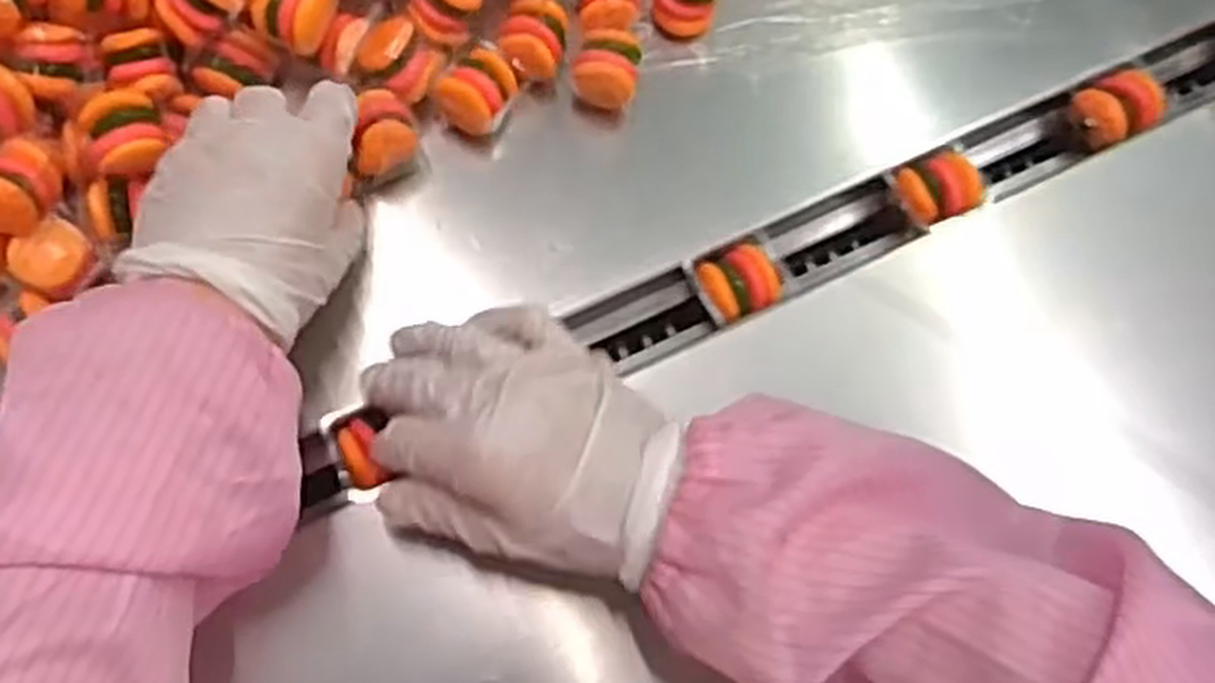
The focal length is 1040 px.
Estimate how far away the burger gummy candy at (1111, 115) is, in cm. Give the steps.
Edge pixels: (1069, 130), (1164, 87)
Real span ~ 5.0 cm
Span in the image = sqrt((1164 - 1069)**2 + (130 - 87)**2) = 104 px
Depth = focal length * real span / span in the image = 1040 * 5.0 / 104 = 50.0 cm
